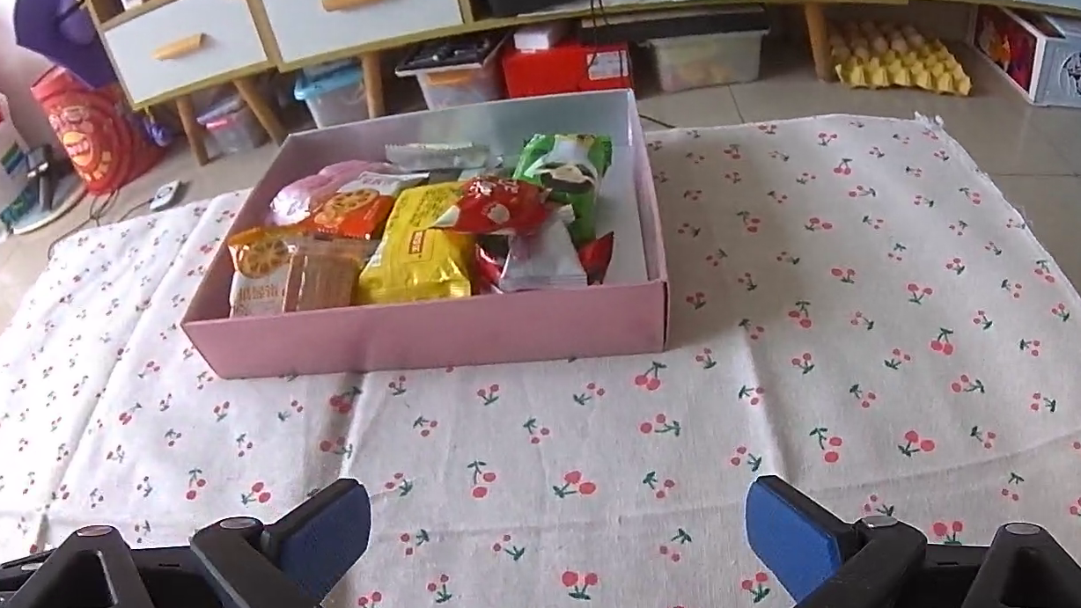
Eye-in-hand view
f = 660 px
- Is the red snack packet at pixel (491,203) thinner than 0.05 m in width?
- Yes.
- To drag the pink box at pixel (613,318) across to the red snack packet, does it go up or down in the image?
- Up.
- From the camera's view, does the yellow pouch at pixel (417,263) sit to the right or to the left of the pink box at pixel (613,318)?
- Left.
